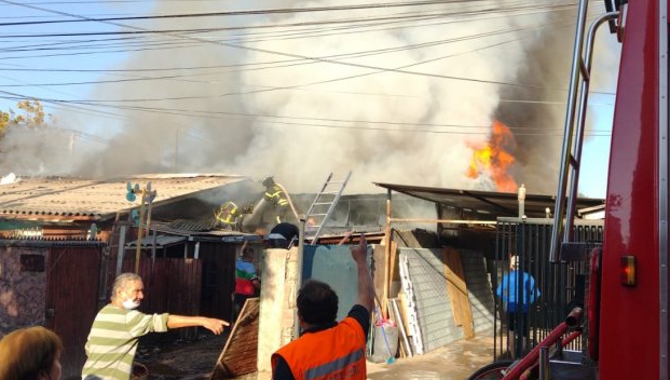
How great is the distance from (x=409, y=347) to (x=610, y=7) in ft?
26.5

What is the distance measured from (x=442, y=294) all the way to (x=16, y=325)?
686 centimetres

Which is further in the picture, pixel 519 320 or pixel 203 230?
pixel 203 230

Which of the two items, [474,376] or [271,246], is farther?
[271,246]

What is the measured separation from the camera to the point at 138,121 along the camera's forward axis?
31700mm

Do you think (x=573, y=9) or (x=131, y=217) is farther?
(x=573, y=9)

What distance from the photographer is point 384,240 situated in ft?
35.5

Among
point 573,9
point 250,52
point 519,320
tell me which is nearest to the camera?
point 519,320

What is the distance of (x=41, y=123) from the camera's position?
3855 centimetres

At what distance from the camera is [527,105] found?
2301 centimetres

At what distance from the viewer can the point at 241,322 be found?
8.63m

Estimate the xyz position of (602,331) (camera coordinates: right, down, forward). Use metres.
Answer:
(0.85, 0.45, 2.02)

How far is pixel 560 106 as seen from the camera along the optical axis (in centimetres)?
2279

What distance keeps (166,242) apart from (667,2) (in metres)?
13.1

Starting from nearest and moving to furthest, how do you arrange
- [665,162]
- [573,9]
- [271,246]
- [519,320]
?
[665,162], [519,320], [271,246], [573,9]

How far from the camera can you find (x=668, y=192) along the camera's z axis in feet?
6.44

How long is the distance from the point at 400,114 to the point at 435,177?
10.1 ft

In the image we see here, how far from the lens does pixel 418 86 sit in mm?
22542

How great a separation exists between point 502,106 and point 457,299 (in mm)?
11846

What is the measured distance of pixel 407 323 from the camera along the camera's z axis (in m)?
10.6

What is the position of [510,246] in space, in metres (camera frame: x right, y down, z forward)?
(2.12, 0.68, 7.78)

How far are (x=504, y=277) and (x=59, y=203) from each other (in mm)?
13383

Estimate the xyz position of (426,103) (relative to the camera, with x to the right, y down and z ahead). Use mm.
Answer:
(3183, -3010, 22524)
